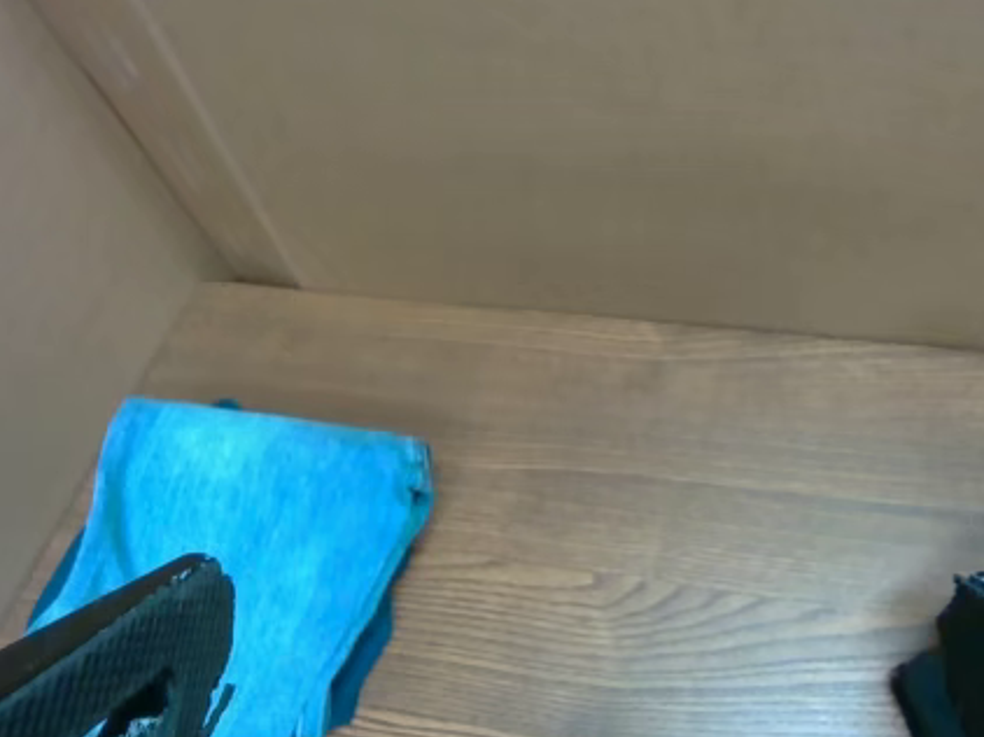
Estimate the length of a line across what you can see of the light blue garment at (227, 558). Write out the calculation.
Physical span: about 21.8 cm
Opposite edges: (94, 505), (371, 615)
Span in the image = sqrt((371 - 94)^2 + (615 - 505)^2) = 298 px
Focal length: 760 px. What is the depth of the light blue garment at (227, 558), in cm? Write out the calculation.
Depth = focal length * physical span / span in the image = 760 * 21.8 / 298 = 55.6 cm
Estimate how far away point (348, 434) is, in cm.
58.4
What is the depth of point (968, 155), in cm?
53.7
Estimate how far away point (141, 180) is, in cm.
71.2
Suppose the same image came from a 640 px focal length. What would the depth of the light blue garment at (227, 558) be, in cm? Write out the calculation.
Depth = focal length * physical span / span in the image = 640 * 21.8 / 298 = 46.8 cm
